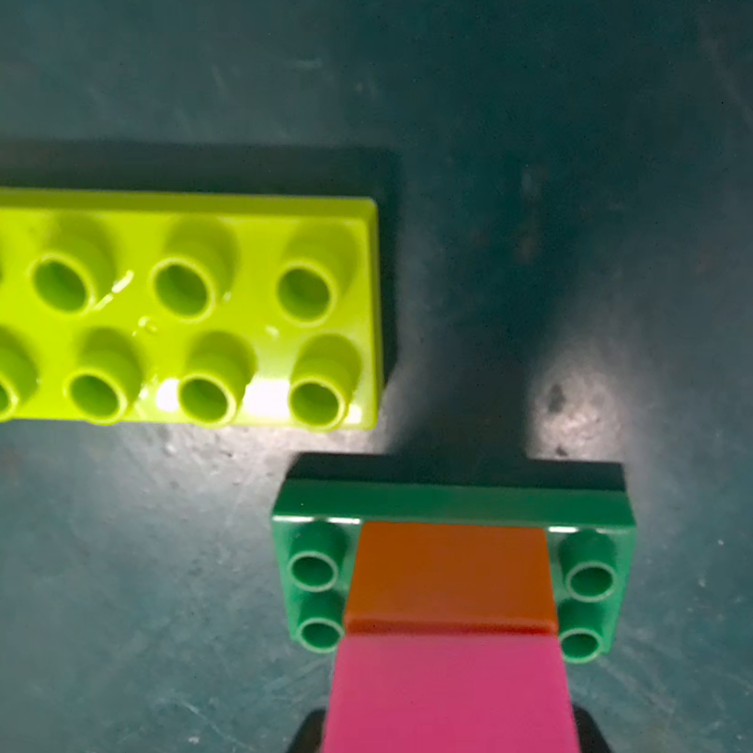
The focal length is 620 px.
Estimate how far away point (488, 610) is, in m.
0.093
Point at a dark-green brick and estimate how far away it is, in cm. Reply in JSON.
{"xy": [453, 501], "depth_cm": 11.0}
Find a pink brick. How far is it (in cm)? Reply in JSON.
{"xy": [447, 734], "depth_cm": 7.9}
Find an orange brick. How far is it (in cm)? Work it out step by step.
Pixel: (447, 574)
Edges: (352, 578), (551, 579)
Apparent span = sqrt((551 - 352)**2 + (579 - 578)**2) = 199 px
Real span ~ 3.1 cm
Distance from the camera = focal length * real span / apparent span = 620 * 3.1 / 199 = 9.7 cm
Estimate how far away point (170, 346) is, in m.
0.091
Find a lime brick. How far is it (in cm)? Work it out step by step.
Pixel: (136, 303)
Edges: (134, 421), (140, 192)
Apparent span = sqrt((140 - 134)**2 + (421 - 192)**2) = 229 px
Real span ~ 3.2 cm
Distance from the camera = focal length * real span / apparent span = 620 * 3.2 / 229 = 8.7 cm
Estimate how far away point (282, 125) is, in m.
0.086
